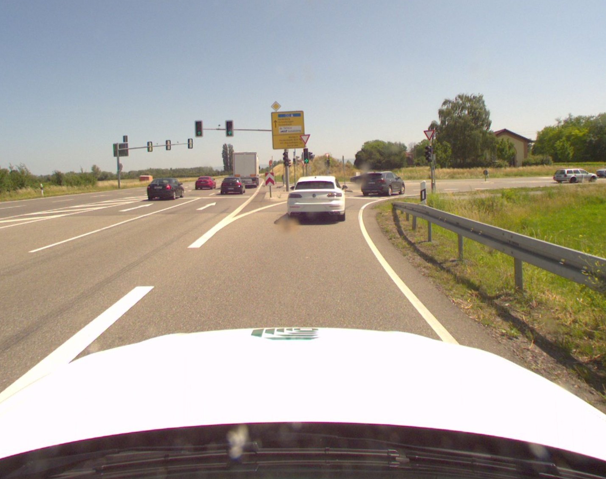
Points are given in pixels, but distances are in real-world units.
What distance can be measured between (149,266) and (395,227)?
7.09m

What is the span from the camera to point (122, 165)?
53486mm

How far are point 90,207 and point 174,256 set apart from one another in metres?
15.9

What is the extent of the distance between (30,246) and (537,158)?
8939cm

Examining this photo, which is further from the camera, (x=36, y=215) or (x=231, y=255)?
(x=36, y=215)

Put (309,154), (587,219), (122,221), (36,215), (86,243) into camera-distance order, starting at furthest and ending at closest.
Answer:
(309,154)
(587,219)
(36,215)
(122,221)
(86,243)

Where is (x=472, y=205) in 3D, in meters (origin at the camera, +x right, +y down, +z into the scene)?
(8.93, -1.86, 22.53)

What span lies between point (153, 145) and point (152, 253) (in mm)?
49873

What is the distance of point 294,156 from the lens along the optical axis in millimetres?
44882

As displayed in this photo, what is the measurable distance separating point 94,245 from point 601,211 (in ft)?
92.9

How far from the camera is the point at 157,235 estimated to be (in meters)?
10.6

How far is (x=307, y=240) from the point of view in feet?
31.5

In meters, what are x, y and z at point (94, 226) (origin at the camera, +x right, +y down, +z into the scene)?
(-6.61, -0.40, 12.74)

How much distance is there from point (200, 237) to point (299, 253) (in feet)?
10.4

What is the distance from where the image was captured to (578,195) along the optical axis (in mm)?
30757

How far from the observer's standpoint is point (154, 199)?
2632 cm

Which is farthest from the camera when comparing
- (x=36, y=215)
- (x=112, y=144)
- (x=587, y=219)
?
(x=112, y=144)

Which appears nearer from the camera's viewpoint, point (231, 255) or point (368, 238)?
point (231, 255)

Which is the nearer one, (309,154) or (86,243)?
(86,243)

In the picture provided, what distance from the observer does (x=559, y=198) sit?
29.8m

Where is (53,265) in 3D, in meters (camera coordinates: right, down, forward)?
(-4.48, 0.45, 7.27)

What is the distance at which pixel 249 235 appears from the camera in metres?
10.5

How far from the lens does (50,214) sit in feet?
56.4
